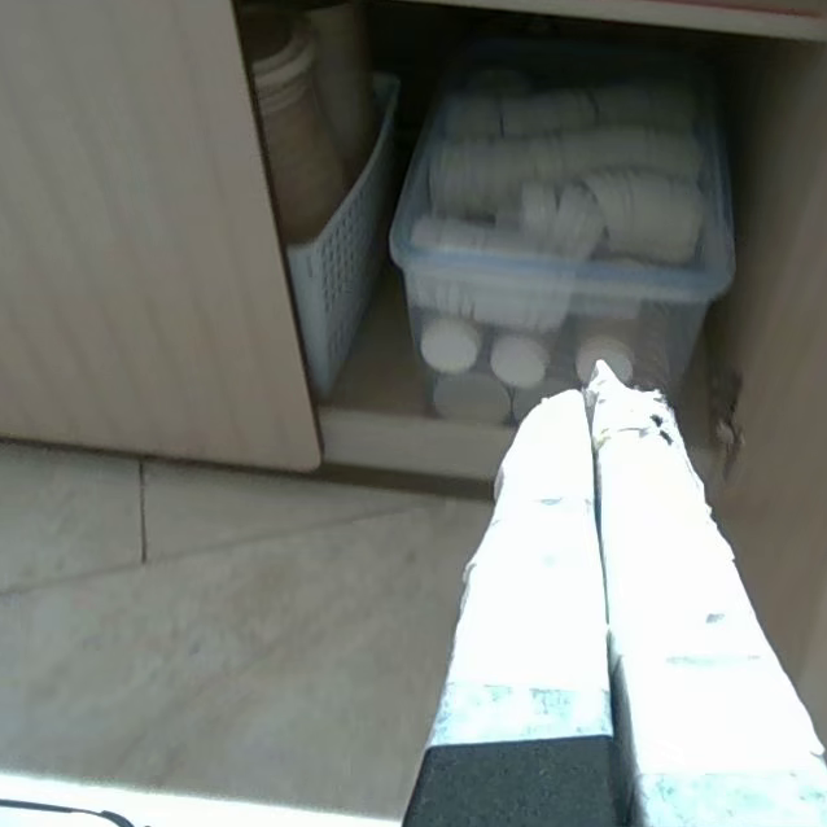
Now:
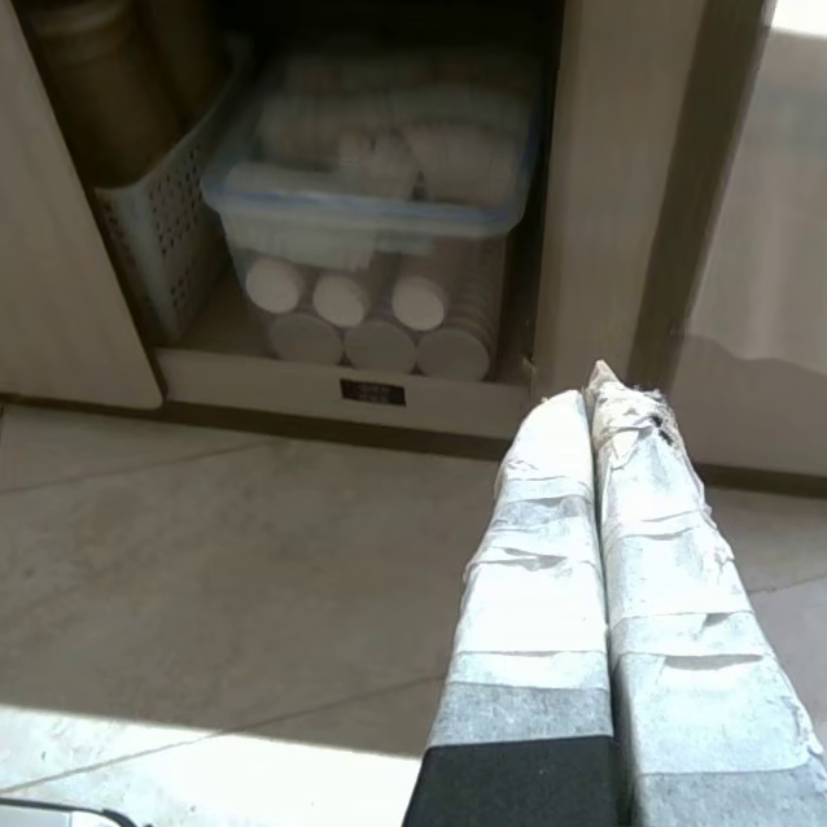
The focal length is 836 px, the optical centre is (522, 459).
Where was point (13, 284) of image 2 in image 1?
[184, 347]
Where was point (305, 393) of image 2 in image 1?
[466, 453]
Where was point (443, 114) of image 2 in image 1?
[621, 162]
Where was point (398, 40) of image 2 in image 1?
[553, 80]
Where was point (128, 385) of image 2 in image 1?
[288, 446]
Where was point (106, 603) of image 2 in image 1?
[280, 682]
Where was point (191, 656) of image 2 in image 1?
[377, 741]
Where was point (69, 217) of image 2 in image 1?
[260, 281]
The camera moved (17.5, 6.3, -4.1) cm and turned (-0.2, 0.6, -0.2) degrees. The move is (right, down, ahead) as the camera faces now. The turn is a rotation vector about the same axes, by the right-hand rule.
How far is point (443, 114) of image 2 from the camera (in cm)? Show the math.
In image 1: (621, 162)
Lens distortion: small
Corrected for the turn = (621, 162) rotated by (0.2, -0.6, 0.2) degrees = (613, 159)
Disparity in x = 613 - 443 = 170 px
Pixels from centre = 613 - 522 = 91 px
Depth = (focal length × move right - pixels from centre × move ahead) / disparity = (836 × 17.5 - 91 × (-4.1)) / 170 = (14630 - (-373.1)) / 170 = 15003.1 / 170 = 88.3 cm
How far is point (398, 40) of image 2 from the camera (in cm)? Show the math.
In image 1: (553, 80)
Lens distortion: small
Corrected for the turn = (553, 80) rotated by (0.2, -0.6, 0.2) degrees = (546, 77)
Disparity in x = 546 - 398 = 148 px
Pixels from centre = 546 - 522 = 24 px
Depth = (focal length × move right - pixels from centre × move ahead) / disparity = (836 × 17.5 - 24 × (-4.1)) / 148 = (14630 - (-98.4)) / 148 = 14728.4 / 148 = 99.5 cm
